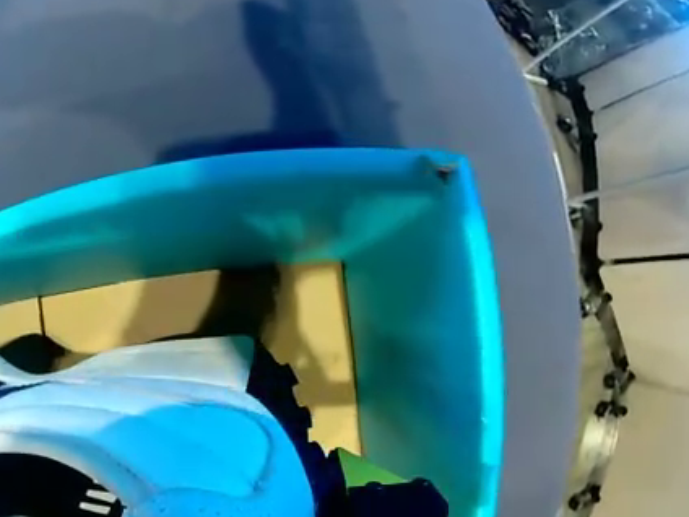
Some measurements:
1. What's the depth to the surface at (83, 298)? [mm] Number only.
177
2. What's the depth to the surface at (320, 304)? [mm] Number only.
214
3. What's the depth to the surface at (91, 134)? [mm] Number only.
196
